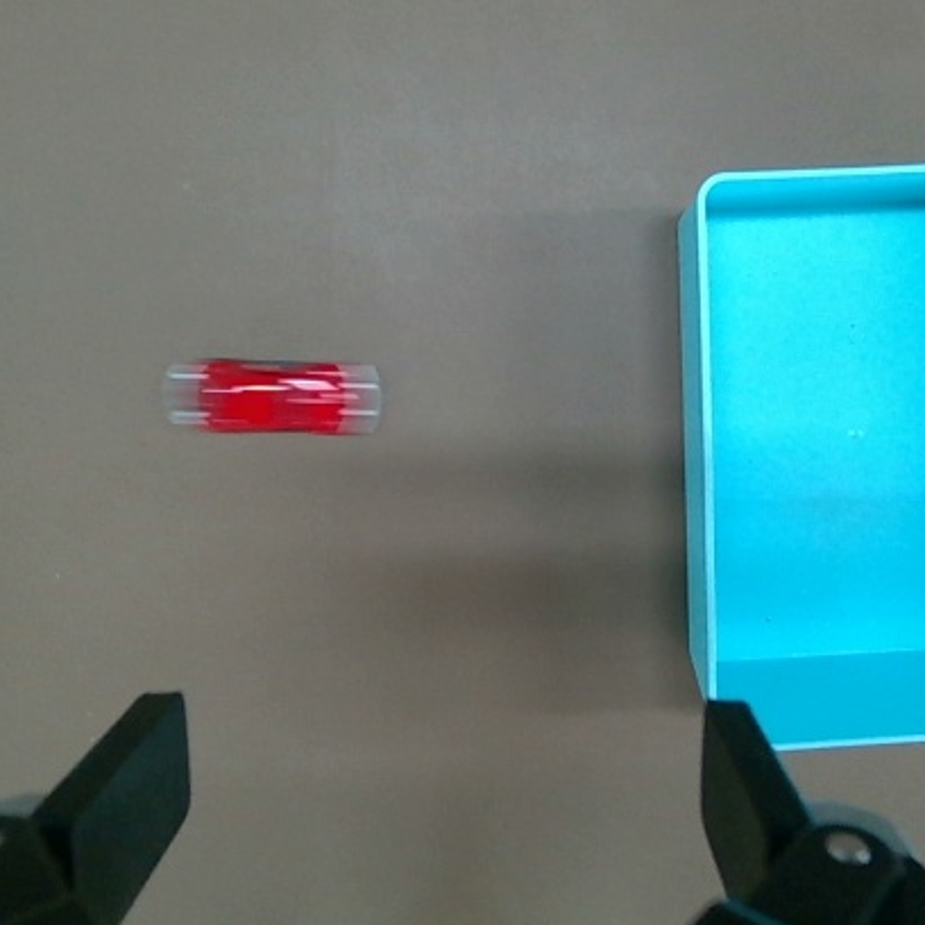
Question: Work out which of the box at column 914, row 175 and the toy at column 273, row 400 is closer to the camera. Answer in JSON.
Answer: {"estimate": "box"}

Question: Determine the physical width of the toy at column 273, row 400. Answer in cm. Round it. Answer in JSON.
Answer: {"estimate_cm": 4}

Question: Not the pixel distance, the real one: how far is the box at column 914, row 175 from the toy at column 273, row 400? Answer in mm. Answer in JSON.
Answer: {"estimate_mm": 401}

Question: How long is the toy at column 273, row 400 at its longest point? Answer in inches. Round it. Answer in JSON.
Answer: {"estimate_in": 5}

